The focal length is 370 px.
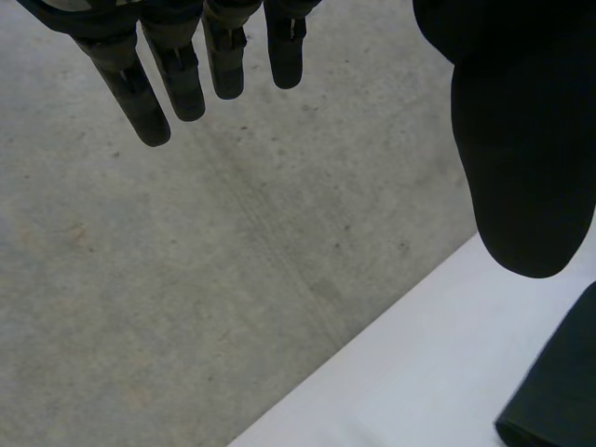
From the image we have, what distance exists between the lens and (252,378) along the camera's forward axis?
0.602 meters

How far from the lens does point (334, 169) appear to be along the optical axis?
700mm

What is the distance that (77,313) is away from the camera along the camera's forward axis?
54.8 cm

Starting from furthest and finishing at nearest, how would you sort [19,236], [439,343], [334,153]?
[334,153] > [19,236] > [439,343]

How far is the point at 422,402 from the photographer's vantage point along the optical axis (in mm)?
376

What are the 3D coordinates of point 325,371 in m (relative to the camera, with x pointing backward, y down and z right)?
(-0.605, 0.240, 0.044)

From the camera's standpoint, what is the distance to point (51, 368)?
52.8 cm

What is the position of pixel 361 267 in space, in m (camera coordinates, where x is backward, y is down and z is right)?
(-0.685, 0.077, 0.117)

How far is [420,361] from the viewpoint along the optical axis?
448 millimetres

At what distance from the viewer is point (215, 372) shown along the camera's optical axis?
0.588 meters

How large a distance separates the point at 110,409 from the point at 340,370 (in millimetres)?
351

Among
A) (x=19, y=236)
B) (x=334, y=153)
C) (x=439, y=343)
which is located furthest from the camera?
(x=334, y=153)

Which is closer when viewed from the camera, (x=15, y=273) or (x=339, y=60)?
(x=15, y=273)

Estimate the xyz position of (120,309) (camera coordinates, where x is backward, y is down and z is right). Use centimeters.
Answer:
(-56.5, 12.9, -27.7)

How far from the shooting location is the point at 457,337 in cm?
44.6

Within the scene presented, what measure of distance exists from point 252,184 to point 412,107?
15.19 inches

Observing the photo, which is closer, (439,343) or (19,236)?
(439,343)

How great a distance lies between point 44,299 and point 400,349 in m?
0.526

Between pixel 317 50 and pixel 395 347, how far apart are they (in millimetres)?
575

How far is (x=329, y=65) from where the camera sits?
732 mm

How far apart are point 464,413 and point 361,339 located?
0.304 metres

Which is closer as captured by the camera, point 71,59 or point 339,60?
point 71,59

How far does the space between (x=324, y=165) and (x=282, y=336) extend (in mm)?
322
